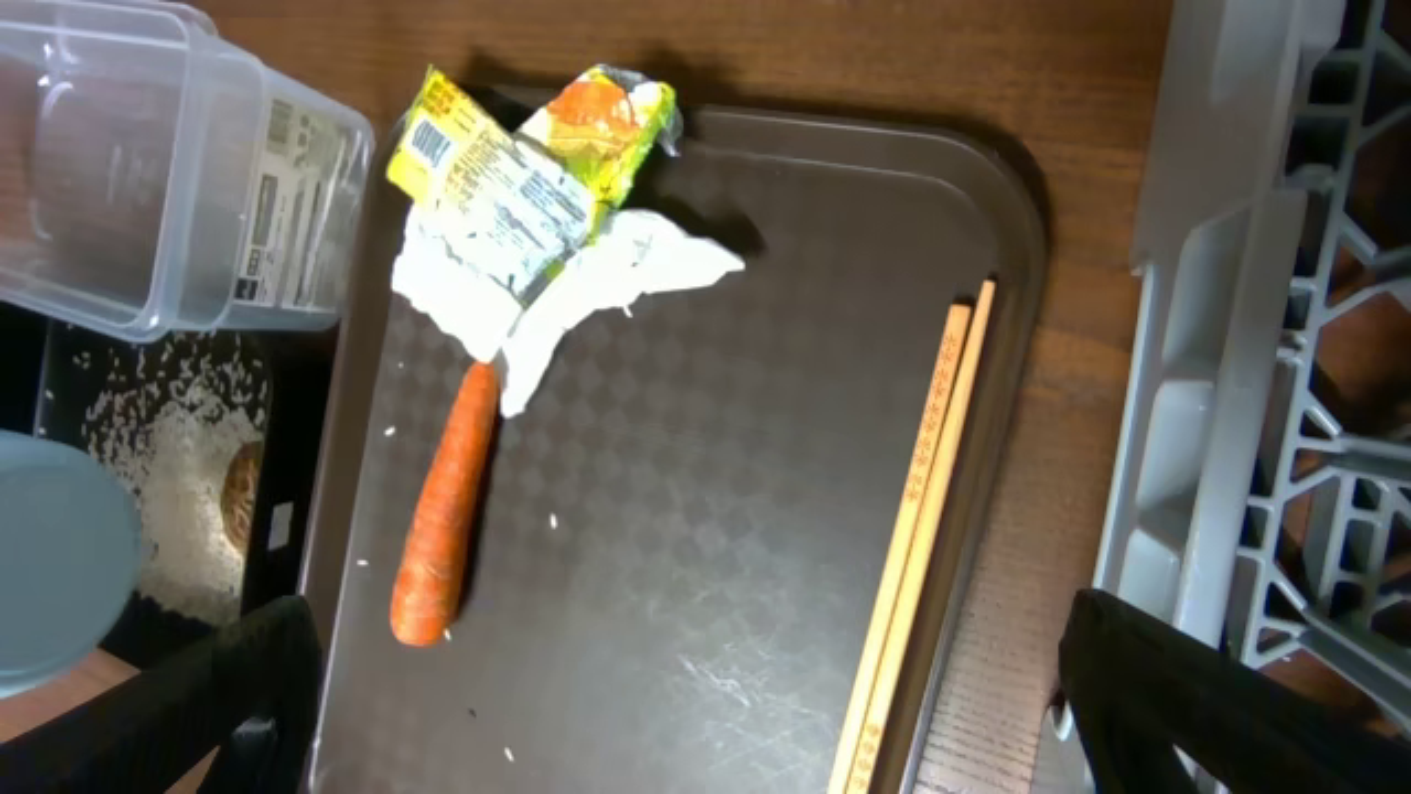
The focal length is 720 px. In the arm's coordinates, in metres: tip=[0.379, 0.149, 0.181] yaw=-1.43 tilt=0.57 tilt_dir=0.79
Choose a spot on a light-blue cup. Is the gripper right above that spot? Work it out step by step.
Light-blue cup: pixel (71, 521)
Going straight down, the gripper lands at: (879, 498)
Offset right in the picture ≈ -0.306 m
Offset up in the picture ≈ -0.016 m
Picture right, in the arm's axes = (cos(yaw), sin(yaw)) = (cos(-1.43), sin(-1.43)) = (0.140, -0.990)
Picture up, in the arm's axes = (-sin(yaw), cos(yaw)) = (0.990, 0.140)
Move = offset right · picture right + offset up · picture up = -0.306 · (0.140, -0.990) + (-0.016) · (0.990, 0.140) = (-0.059, 0.301) m
Goal = tip + move = (0.379, 0.149) + (-0.059, 0.301) = (0.320, 0.450) m
Distance to move = √((-0.059)² + 0.301²) = 0.307 m
Lined up (within 0.02 m)? 0.307 ≥ 0.02, so no
